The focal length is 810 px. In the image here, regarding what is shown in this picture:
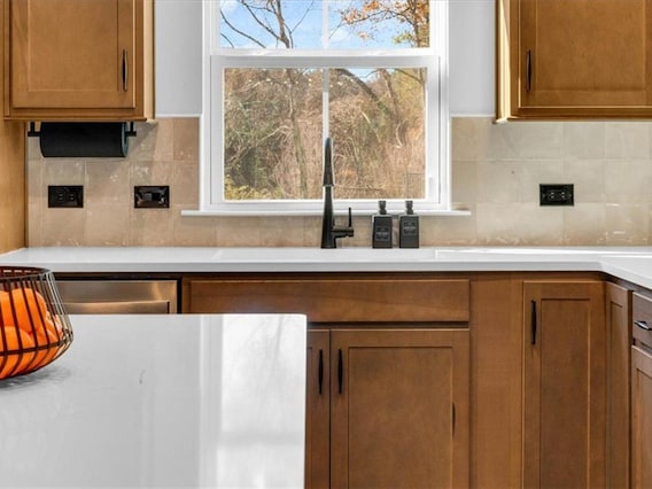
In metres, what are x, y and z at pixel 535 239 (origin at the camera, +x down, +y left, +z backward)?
(-0.02, -0.84, -3.22)

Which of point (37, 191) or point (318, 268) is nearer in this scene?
point (318, 268)

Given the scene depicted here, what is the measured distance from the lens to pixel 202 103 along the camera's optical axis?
3214 mm

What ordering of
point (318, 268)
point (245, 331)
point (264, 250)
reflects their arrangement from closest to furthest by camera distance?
point (245, 331) < point (318, 268) < point (264, 250)

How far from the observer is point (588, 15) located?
2.86 meters

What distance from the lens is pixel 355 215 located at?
321cm

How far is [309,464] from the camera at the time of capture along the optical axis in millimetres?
2575

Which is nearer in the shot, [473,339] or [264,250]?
[473,339]

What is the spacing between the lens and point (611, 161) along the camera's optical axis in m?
3.20

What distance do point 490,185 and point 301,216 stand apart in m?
0.77

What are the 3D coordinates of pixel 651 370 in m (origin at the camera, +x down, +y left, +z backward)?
(0.34, -0.89, -2.20)

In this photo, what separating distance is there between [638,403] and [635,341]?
18 centimetres

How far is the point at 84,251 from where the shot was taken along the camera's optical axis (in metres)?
2.98

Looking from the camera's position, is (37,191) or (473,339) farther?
(37,191)

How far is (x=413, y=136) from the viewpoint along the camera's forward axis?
10.8ft

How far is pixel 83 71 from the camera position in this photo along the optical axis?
114 inches

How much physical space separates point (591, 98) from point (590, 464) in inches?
50.0

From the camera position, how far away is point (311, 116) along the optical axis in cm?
328

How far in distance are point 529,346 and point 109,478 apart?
2053 mm

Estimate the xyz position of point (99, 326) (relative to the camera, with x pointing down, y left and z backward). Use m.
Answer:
(0.15, 0.42, -1.51)

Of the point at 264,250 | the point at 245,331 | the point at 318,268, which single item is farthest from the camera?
the point at 264,250

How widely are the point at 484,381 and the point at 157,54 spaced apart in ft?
5.84

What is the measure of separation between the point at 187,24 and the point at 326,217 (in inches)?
37.3
